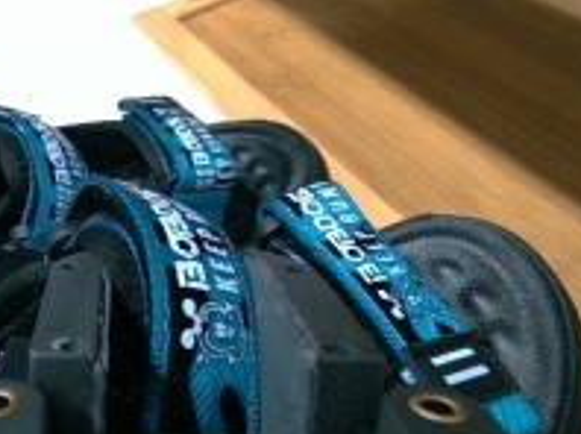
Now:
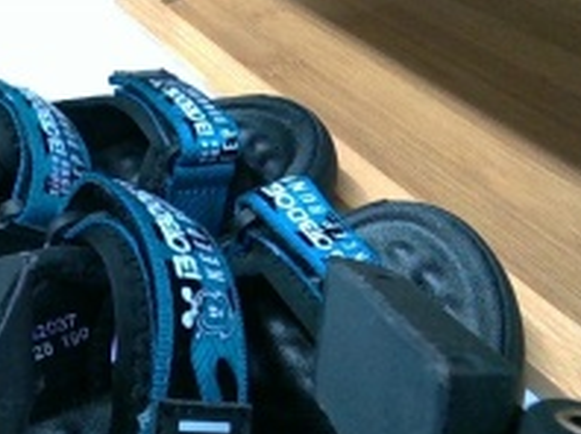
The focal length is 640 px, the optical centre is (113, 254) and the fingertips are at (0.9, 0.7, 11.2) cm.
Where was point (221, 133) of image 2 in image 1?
[216, 162]
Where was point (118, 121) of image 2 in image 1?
[124, 146]
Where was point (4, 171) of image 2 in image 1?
[14, 198]
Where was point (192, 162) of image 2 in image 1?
[188, 189]
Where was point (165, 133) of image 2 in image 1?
[165, 161]
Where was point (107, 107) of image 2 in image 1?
[114, 131]
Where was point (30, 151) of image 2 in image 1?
[38, 180]
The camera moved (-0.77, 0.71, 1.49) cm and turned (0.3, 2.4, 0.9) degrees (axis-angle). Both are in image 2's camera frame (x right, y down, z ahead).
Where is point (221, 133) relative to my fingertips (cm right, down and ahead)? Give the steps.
Match in image 1: (216, 162)
Lens distortion: small
Without the rotation = (216, 162) rotated by (-0.3, -2.4, -0.9) degrees = (187, 165)
Disparity in x = 187 - 221 = -34 px
Pixels from centre = 187 - 113 = 74 px
Depth = (focal length * move right - pixels from centre * move ahead) / disparity = (640 * (-0.77) - 74 * 1.49) / (-34) = (-492.8 - 110.26) / (-34) = -603.06 / (-34) = 17.7 cm
Right of the camera = (x - centre x) * depth / focal length = (221 - 113) * 17.7 / 640 = 3.0 cm
Down from the camera = (y - centre y) * depth / focal length = (133 - 254) * 17.7 / 640 = -3.3 cm
From the fingertips = (right, down, depth) - fingertips = (3.0, -3.3, 17.7) - (0.9, 0.7, 11.2) = (2.1, -4.0, 6.5) cm
Would the fingertips close on that exact spot? no
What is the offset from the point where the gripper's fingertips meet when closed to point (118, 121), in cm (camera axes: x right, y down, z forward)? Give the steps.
Match in image 1: (124, 146)
Lens distortion: small
Without the rotation = (124, 146) rotated by (-0.3, -2.4, -0.9) degrees = (96, 149)
Disparity in y = 149 - 121 = 28 px
Pixels from centre = 149 - 254 = -105 px
Depth = (focal length * move down - pixels from centre * move ahead) / disparity = (640 * 0.71 - (-105) * 1.49) / 28 = (454.4 - (-156.45)) / 28 = 610.85 / 28 = 21.8 cm
Right of the camera = (x - centre x) * depth / focal length = (118 - 113) * 21.8 / 640 = 0.2 cm
Down from the camera = (y - centre y) * depth / focal length = (121 - 254) * 21.8 / 640 = -4.5 cm
From the fingertips = (right, down, depth) - fingertips = (0.2, -4.5, 21.8) - (0.9, 0.7, 11.2) = (-0.7, -5.2, 10.6) cm
Would the fingertips close on that exact spot? no
